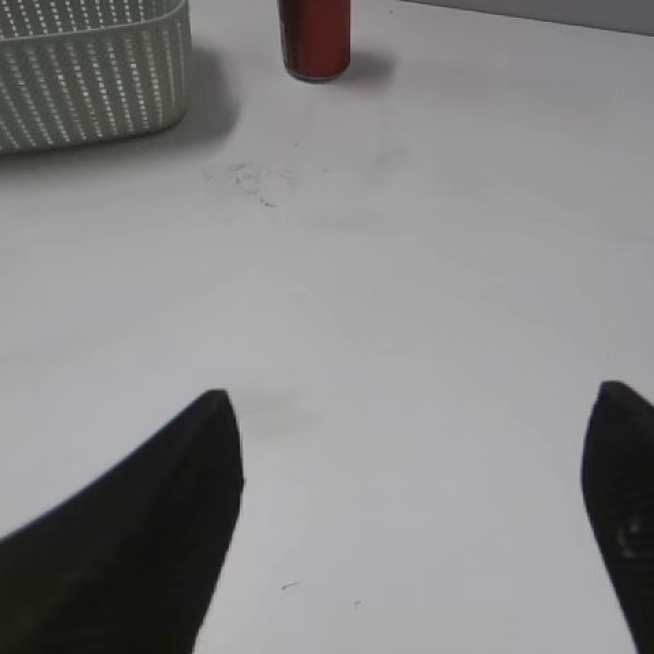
[request] How far forward until the jaws are level with the basket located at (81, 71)?
[reply] In the gripper's forward direction, the gap from the tips to the basket measures 345 mm.
[request] What lateral correction lines the TCP up with the basket?
[reply] The arm's lateral step to align the jaws with the basket is 201 mm to the left.
[request] From the gripper's perspective, how far above or below its aim is the basket?
[reply] The up/down offset of the basket from the tool axis, in the gripper's own frame, is 31 mm up.
